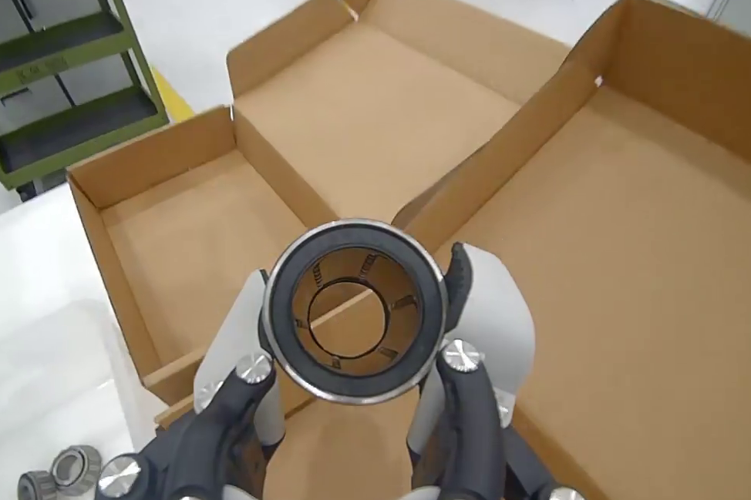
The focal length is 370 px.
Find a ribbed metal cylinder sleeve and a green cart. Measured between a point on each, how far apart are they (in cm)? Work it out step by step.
Ribbed metal cylinder sleeve: at (281, 302), depth ≈ 10.4 cm
Green cart: at (15, 36), depth ≈ 124.2 cm
Gap in the image plane ≈ 145.0 cm
Depth gap = 124.2 − 10.4 = 113.8 cm
Total distance = √(gap in the image plane² + depth gap²) = √(145.0² + 113.8²) = 184.3 cm
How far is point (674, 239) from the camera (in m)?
0.21
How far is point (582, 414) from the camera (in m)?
0.21
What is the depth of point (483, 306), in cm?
9.7
